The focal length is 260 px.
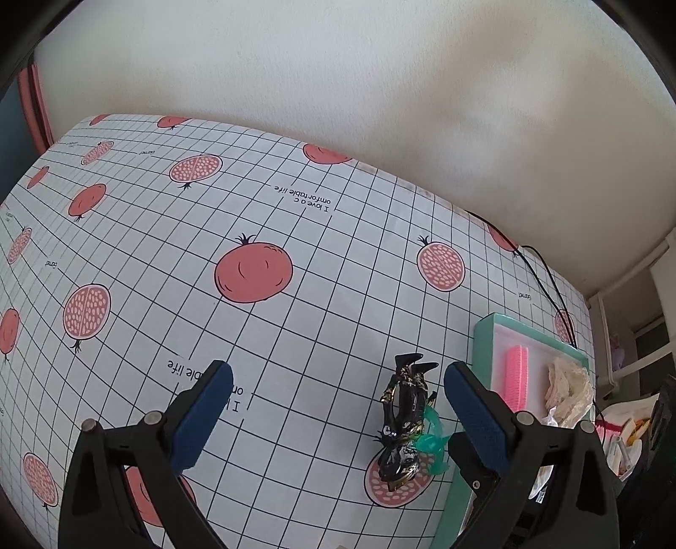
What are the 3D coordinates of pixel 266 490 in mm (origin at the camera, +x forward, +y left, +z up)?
(144, 50, -147)

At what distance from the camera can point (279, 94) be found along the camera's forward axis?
33.0 centimetres

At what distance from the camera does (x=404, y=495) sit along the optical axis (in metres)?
0.16

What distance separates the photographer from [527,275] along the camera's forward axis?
309 mm

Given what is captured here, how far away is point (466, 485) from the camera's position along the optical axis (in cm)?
14.8

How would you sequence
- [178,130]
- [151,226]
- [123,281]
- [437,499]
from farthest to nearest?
[178,130], [151,226], [123,281], [437,499]

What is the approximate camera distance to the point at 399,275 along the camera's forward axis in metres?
0.26

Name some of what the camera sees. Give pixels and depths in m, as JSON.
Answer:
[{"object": "pomegranate-print tablecloth", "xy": [296, 235], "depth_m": 0.252}]

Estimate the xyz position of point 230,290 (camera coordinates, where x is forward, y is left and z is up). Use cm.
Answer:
(21.2, 8.9, 0.0)

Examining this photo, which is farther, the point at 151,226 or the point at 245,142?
the point at 245,142

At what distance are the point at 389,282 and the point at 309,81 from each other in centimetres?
33.0

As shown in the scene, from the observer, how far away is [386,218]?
28.9 centimetres

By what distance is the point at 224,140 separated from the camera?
308 mm

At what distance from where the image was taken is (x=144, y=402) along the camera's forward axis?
0.497 feet

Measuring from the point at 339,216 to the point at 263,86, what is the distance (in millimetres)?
288

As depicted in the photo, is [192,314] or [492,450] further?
[192,314]

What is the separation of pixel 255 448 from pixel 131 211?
0.28 m

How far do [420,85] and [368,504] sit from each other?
47.5cm
